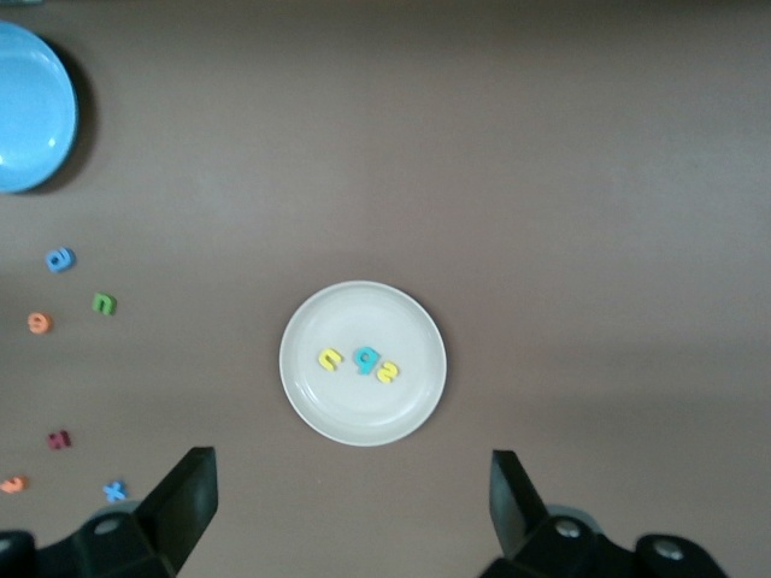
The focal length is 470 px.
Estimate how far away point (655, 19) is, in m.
0.512
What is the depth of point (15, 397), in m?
0.625
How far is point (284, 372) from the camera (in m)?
0.562
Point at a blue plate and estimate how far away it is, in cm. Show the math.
Location: (39, 108)
Edges: (38, 37), (38, 183)
Span in pixels = 183 − 37 = 146 px
Real span ≈ 17.1 cm
Distance from the camera = focal length × real span ÷ span in pixels = 470 × 17.1 ÷ 146 = 55.0 cm
